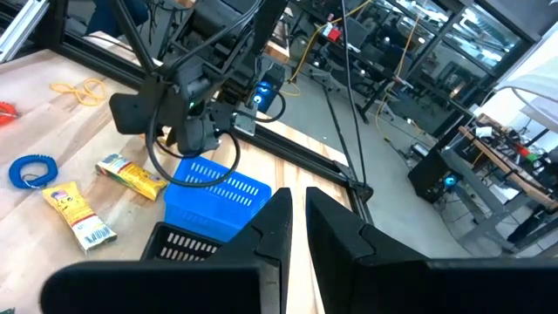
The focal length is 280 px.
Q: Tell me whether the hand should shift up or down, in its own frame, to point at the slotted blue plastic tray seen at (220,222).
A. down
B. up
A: A
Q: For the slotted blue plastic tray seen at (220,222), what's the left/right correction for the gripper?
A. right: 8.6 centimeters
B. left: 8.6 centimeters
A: B
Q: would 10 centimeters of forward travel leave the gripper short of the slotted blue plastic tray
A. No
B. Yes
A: B
